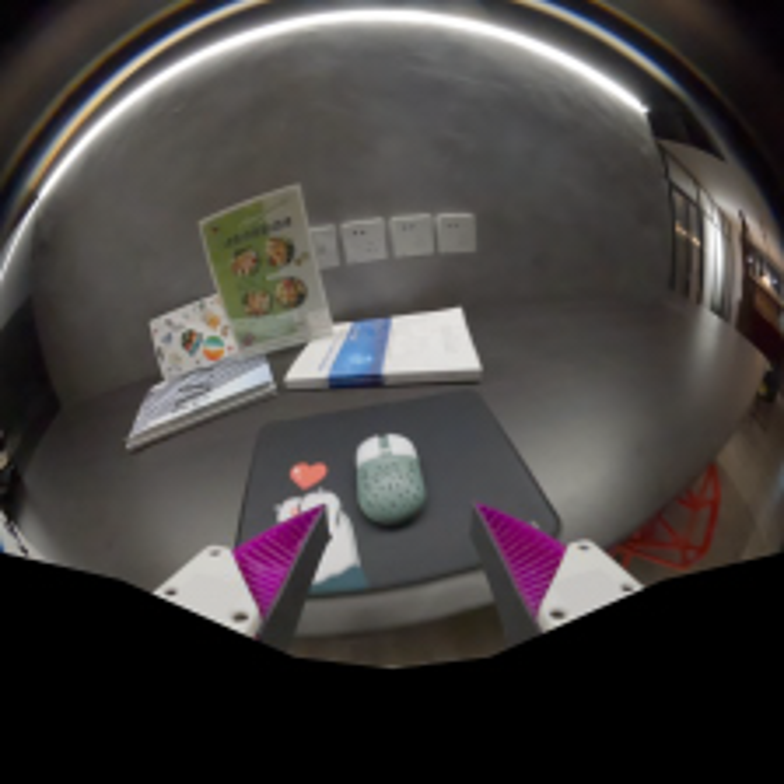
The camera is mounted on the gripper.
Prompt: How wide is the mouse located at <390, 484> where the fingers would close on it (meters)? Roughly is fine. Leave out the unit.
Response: 0.06

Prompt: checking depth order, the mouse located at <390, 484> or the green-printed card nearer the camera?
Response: mouse

